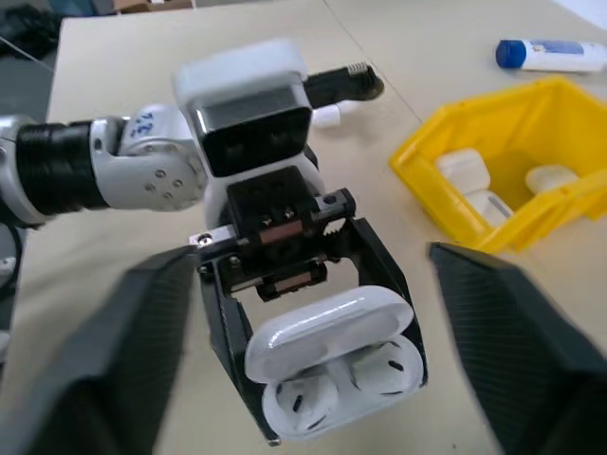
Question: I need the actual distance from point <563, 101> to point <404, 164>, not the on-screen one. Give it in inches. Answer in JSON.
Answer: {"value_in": 7.2}

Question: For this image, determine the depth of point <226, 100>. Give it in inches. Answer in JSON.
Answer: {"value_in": 5.4}

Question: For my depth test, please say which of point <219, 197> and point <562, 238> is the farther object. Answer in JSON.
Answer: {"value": "point <562, 238>"}

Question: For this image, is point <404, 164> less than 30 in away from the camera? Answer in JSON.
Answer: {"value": true}

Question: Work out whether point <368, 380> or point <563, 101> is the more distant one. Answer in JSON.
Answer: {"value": "point <563, 101>"}

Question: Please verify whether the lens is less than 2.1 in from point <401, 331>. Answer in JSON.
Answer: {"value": false}

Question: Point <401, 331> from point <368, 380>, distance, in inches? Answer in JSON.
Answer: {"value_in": 0.8}

